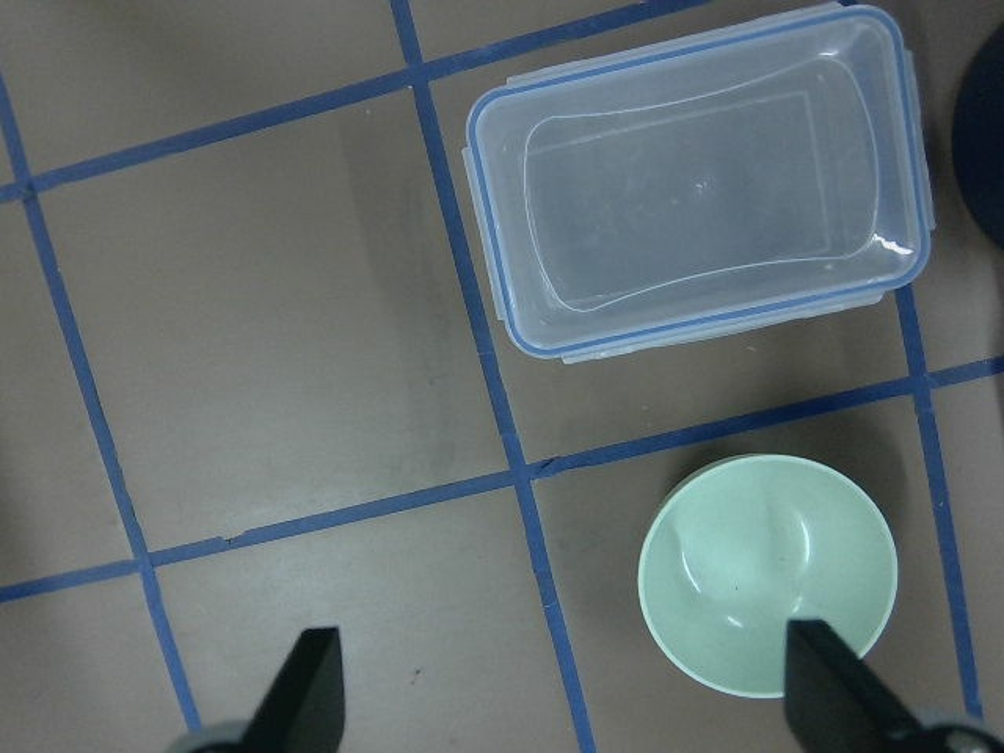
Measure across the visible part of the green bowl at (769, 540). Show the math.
Physical size: about 13.5 cm
Edge pixels: (650, 627), (881, 513)
Size in the image = sqrt((881 - 650)^2 + (627 - 513)^2) = 258 px
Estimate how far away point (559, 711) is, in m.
0.461
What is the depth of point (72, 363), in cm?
44.8
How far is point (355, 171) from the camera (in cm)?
42.3
